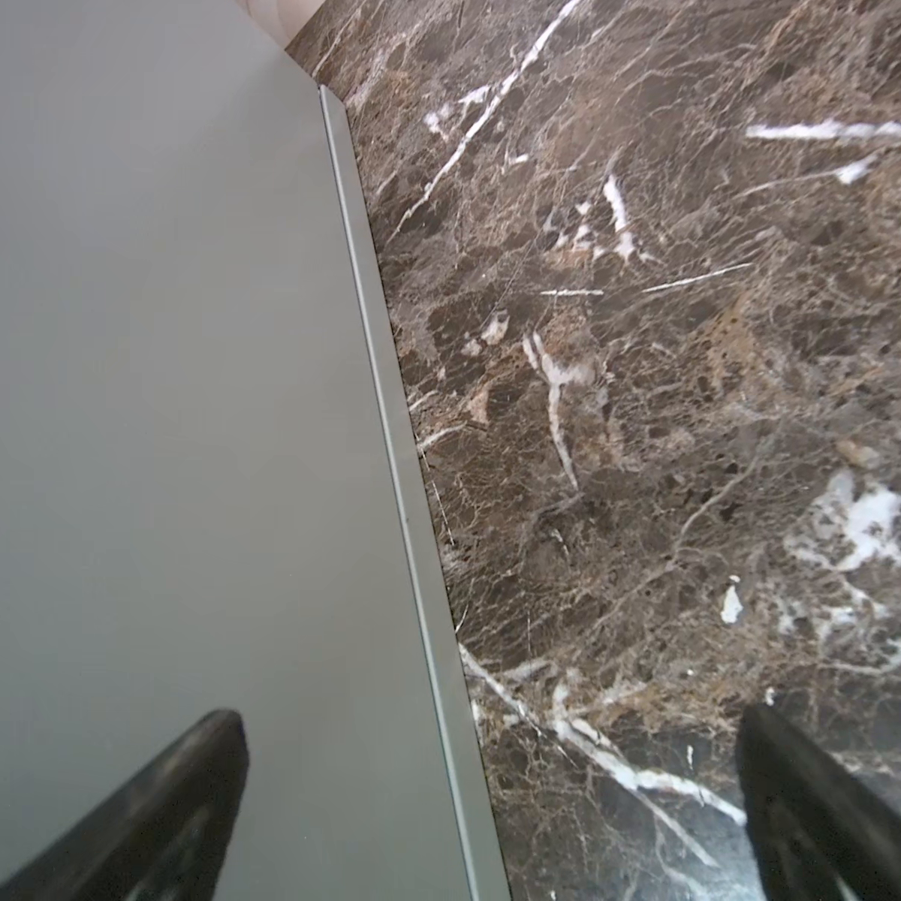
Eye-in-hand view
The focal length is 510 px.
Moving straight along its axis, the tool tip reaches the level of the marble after 125mm.
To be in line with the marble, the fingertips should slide 112mm to the right.
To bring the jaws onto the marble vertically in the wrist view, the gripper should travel 62mm up.
